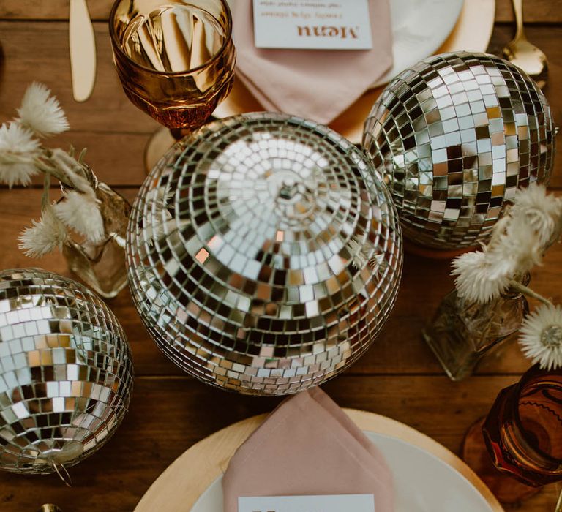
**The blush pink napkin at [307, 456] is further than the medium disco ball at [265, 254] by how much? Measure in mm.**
156 millimetres

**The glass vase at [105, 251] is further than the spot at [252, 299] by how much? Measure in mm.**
227 millimetres

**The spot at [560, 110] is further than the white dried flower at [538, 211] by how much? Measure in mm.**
325 millimetres

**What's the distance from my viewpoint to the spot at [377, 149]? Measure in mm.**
724 millimetres

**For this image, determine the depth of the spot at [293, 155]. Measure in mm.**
602 millimetres

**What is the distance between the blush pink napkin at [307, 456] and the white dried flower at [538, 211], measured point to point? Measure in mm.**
295 millimetres

